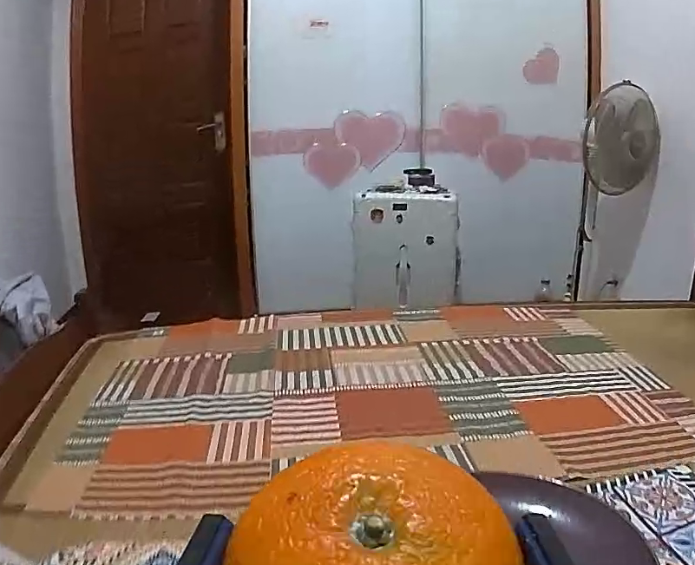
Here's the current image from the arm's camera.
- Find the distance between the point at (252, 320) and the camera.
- 135.0 centimeters
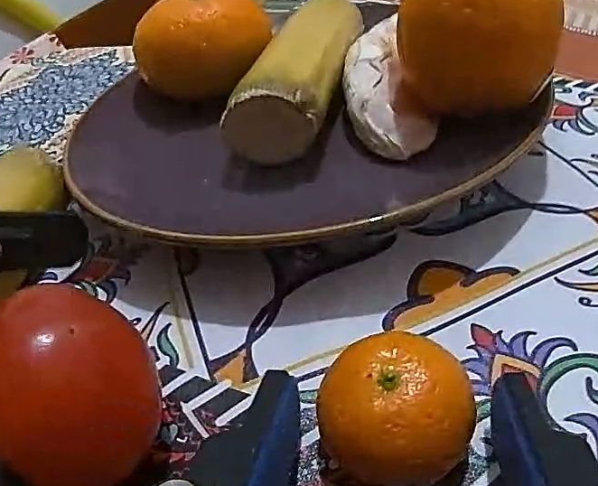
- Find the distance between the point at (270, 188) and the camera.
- 18.9 centimeters
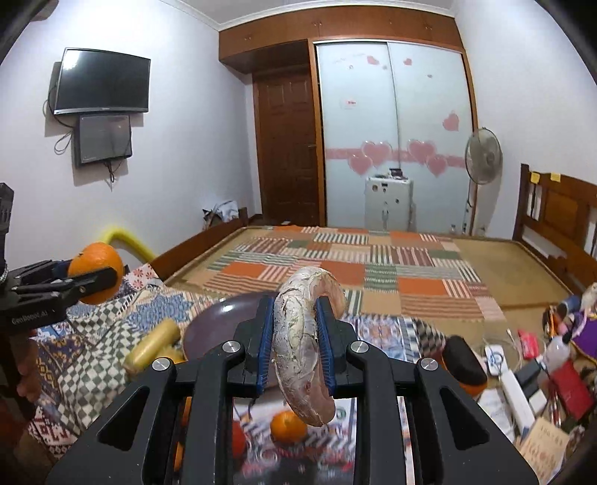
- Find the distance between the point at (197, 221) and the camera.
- 195.6 centimeters
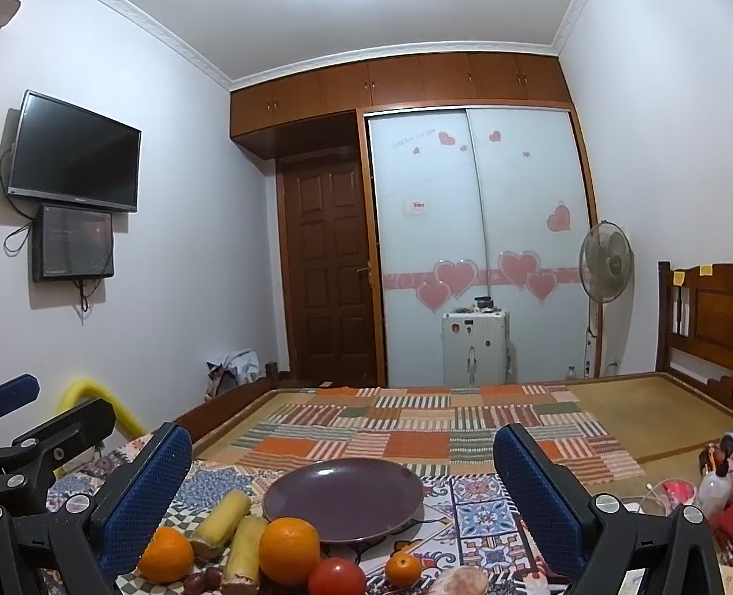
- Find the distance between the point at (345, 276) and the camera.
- 299.2 centimeters
